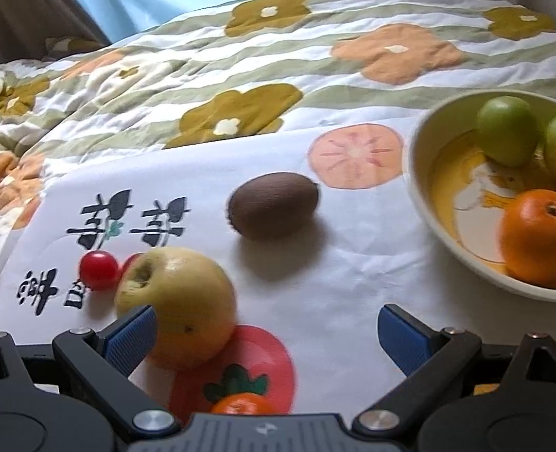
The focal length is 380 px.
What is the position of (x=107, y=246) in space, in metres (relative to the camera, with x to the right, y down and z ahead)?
(-0.148, 0.018, 0.310)

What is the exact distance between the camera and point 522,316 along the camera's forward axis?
0.642 ft

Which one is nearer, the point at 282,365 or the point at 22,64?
the point at 282,365

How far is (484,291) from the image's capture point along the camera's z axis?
0.698ft

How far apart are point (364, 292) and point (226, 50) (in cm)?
90.8

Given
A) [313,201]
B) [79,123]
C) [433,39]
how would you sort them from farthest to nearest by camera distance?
1. [79,123]
2. [433,39]
3. [313,201]

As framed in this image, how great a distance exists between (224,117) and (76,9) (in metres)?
1.19

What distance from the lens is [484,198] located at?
25.0 centimetres

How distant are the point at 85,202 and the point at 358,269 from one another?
27.7 centimetres

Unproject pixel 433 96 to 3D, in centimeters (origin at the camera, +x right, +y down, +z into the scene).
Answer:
(29.1, -24.0, 64.4)

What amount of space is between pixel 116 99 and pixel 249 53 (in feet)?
1.20

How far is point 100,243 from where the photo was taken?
31.4 cm

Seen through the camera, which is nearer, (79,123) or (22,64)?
(79,123)

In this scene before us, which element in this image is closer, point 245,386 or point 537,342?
point 537,342

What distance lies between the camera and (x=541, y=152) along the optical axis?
9.49 inches

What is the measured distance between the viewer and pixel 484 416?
0.179 ft

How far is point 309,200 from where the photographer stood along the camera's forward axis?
26.4cm

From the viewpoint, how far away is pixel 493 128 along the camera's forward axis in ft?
0.81

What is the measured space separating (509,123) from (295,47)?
28.50 inches

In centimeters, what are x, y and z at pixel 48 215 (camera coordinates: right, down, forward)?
(-24.6, -1.1, 35.9)

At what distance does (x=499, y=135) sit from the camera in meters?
0.24

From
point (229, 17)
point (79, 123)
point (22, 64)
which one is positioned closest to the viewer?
point (79, 123)

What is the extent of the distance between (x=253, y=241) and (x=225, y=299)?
6.7 cm
